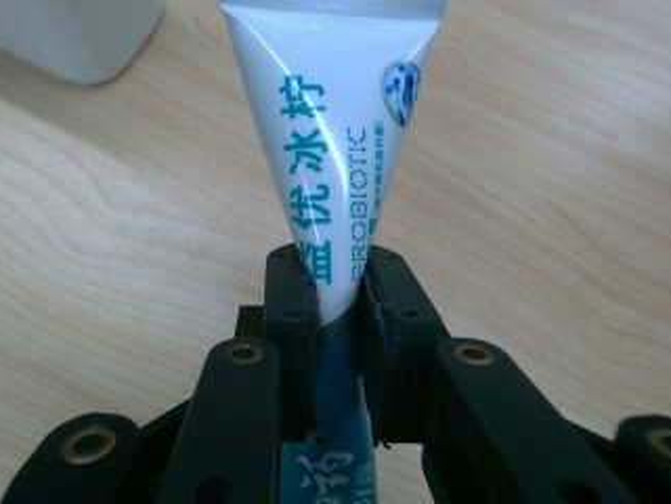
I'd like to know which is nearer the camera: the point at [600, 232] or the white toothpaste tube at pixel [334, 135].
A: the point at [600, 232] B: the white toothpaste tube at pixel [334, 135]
B
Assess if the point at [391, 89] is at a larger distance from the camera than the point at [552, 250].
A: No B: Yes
A
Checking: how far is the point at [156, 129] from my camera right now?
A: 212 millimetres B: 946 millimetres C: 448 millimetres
A
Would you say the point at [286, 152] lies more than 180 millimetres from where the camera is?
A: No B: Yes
A
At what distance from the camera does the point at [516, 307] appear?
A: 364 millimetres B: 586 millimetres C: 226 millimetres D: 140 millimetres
C
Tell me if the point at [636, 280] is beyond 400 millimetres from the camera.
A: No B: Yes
A
